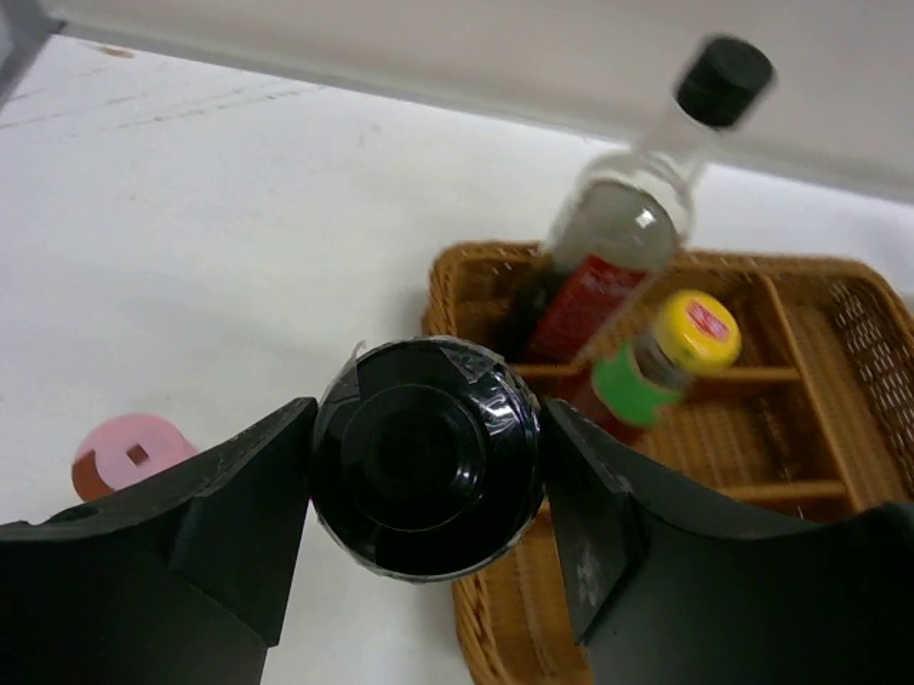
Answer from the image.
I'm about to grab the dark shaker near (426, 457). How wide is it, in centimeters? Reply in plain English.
The width across the dark shaker near (426, 457) works out to 5.3 centimeters.
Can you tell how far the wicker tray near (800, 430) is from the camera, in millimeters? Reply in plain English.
The wicker tray near (800, 430) lies at roughly 401 millimeters from the camera.
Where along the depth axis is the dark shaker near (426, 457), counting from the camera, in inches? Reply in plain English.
Seen from the camera, the dark shaker near (426, 457) lies at a depth of 4.8 inches.
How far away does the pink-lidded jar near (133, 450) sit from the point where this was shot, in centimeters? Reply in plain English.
The estimated depth of the pink-lidded jar near (133, 450) from the camera is 25.0 centimeters.
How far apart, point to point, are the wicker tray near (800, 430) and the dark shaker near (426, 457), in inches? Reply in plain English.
The estimated distance from the dark shaker near (426, 457) to the wicker tray near (800, 430) is 15.1 inches.
